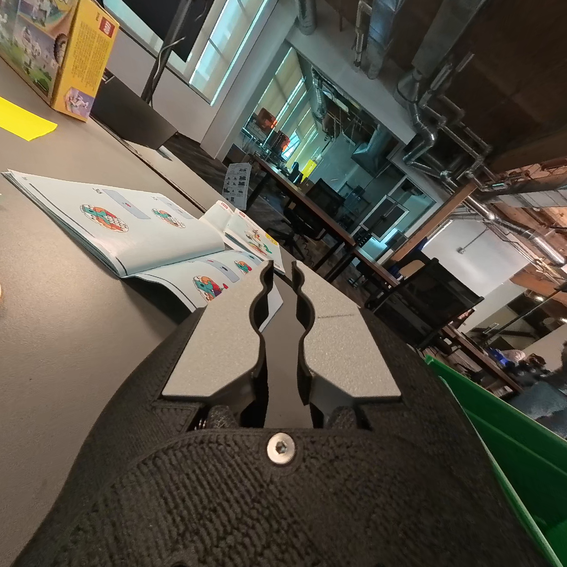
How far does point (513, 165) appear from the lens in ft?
11.62

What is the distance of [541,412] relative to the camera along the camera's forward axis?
1.90 metres

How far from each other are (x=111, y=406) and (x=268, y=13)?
6166 millimetres

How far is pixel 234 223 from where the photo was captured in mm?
445

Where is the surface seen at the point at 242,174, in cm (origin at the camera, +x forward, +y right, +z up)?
(230.1, -39.9, 105.0)

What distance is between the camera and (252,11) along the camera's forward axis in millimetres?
3870

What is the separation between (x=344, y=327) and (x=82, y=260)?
0.645ft

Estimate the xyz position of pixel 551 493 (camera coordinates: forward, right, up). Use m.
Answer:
(0.222, 0.250, -0.196)

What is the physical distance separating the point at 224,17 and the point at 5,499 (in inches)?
213.53

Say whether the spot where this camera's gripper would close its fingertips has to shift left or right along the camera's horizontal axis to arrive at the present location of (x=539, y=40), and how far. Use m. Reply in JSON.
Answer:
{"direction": "right", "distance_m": 2.732}

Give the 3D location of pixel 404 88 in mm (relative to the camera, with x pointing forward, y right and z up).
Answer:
(3761, 1917, 3079)

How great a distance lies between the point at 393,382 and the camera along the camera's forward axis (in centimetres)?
6.7

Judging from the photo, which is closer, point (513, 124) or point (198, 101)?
point (513, 124)

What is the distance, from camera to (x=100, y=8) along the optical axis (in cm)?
30.0

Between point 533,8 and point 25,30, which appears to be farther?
point 533,8

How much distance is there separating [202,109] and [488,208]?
18.556ft

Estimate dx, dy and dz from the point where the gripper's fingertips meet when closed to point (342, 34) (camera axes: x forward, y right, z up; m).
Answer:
(3.903, 1.005, 4.239)

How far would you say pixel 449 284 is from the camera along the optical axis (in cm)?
168.1

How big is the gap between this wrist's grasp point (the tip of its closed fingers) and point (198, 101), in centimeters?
539.7

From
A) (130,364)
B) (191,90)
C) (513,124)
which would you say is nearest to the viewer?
(130,364)

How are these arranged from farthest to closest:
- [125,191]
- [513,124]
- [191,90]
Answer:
[191,90], [513,124], [125,191]

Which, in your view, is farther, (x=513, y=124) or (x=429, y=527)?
(x=513, y=124)

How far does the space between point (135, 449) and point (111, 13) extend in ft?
13.78

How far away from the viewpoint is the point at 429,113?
12.431ft

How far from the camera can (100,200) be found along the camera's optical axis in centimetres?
24.1

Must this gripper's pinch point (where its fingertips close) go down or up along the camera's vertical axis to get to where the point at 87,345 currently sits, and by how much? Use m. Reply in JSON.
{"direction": "down", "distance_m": 0.049}

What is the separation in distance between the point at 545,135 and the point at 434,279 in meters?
3.13
